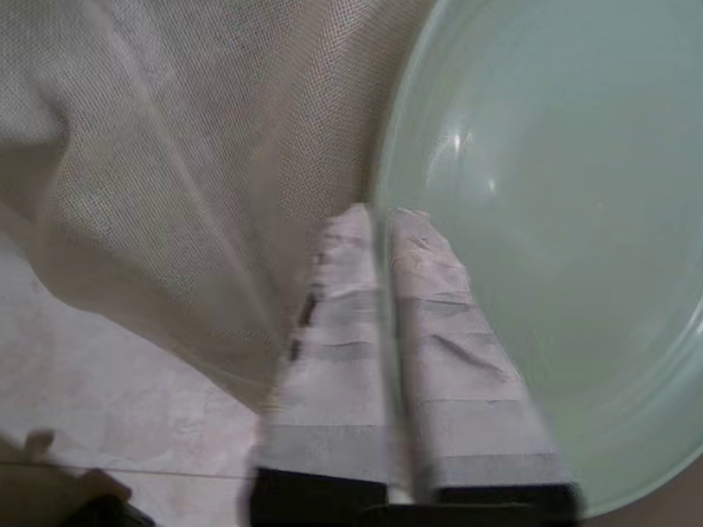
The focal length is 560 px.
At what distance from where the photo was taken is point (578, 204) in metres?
0.183

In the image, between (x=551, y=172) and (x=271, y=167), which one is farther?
(x=551, y=172)

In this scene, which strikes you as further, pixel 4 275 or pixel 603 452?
pixel 4 275

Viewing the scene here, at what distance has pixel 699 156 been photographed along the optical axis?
198mm

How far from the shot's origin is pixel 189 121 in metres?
0.135

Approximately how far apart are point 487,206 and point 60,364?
0.541 metres

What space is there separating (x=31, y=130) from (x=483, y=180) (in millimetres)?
117

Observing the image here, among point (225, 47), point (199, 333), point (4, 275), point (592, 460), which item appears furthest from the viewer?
point (4, 275)

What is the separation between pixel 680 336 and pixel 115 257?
0.206 m

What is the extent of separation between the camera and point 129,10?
11.7cm

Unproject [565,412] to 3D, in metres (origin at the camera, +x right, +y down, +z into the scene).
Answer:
(0.078, 0.054, 0.205)

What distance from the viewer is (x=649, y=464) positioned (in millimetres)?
217

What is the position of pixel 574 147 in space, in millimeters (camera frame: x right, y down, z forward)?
(69, -36, 174)

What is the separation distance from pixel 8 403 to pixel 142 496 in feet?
0.619

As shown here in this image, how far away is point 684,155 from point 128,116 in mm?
180

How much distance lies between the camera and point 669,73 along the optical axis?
179 millimetres

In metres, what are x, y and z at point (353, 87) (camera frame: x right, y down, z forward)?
(0.000, -0.040, 0.128)

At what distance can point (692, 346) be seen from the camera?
22.0 cm

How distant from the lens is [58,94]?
0.120 m

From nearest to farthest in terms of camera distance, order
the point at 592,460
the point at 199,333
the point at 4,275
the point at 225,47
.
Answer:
the point at 225,47 → the point at 199,333 → the point at 592,460 → the point at 4,275

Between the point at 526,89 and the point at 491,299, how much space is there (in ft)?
0.209

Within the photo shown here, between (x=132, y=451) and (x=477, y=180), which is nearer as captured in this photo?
(x=477, y=180)

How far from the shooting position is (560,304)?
0.634 feet
